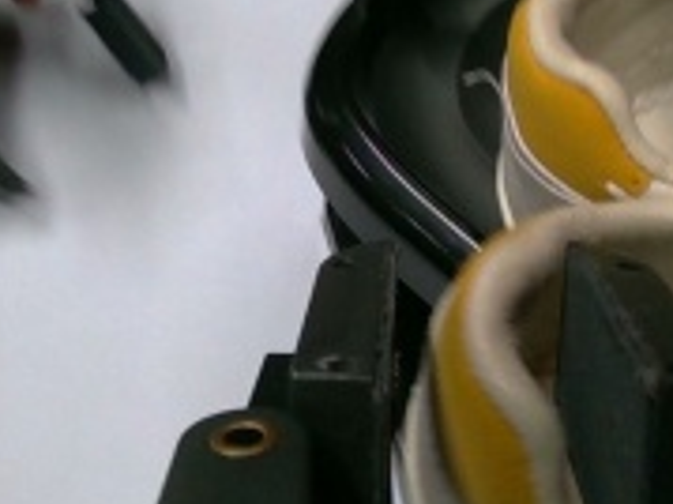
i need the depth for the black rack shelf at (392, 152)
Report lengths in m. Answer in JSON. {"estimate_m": 0.214}
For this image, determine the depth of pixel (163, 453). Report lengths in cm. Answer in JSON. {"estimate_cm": 27.5}
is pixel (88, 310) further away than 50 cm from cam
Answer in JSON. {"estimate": false}
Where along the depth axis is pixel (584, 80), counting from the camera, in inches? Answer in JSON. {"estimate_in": 5.1}
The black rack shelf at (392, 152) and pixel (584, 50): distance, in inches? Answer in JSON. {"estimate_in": 2.6}
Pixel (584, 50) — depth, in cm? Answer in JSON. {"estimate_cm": 15.9}
